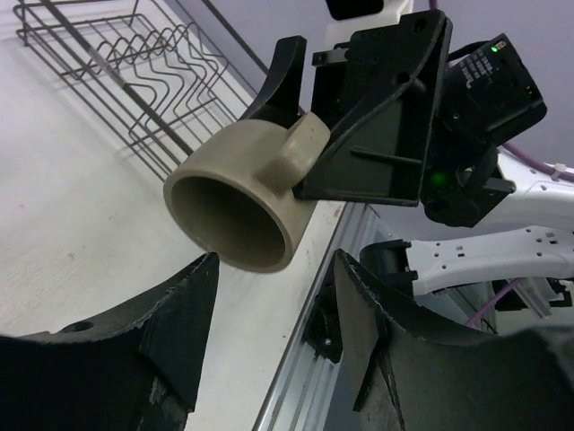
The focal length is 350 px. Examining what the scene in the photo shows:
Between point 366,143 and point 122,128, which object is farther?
point 122,128

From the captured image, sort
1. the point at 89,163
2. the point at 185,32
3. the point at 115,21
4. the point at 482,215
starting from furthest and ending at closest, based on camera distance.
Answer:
the point at 185,32
the point at 115,21
the point at 89,163
the point at 482,215

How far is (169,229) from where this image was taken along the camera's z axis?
0.434m

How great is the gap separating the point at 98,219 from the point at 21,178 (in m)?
0.080

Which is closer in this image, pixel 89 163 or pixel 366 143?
pixel 366 143

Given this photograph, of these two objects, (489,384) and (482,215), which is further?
(482,215)

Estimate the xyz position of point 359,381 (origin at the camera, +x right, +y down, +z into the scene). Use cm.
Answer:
(1.9, 4.8, 10.2)

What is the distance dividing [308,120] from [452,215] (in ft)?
0.698

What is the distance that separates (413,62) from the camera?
0.553 feet

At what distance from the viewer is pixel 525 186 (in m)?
0.320

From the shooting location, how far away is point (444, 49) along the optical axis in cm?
17.6

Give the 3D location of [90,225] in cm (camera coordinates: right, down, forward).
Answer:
(-21.6, 0.8, 37.0)

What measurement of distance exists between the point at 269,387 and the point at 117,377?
40.4 centimetres

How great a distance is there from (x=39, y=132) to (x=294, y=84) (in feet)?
1.039

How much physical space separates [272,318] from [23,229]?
0.302 metres

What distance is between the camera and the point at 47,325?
308 millimetres

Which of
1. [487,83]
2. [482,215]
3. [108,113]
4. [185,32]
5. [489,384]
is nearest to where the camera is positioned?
[489,384]

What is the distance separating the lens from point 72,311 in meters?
0.326

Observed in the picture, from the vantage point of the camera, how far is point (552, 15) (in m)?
0.513

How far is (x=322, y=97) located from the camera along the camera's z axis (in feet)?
0.806

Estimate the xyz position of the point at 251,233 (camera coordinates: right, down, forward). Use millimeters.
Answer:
(-21, 8, 182)

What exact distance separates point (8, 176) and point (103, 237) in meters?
0.103

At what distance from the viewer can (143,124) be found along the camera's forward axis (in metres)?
0.478
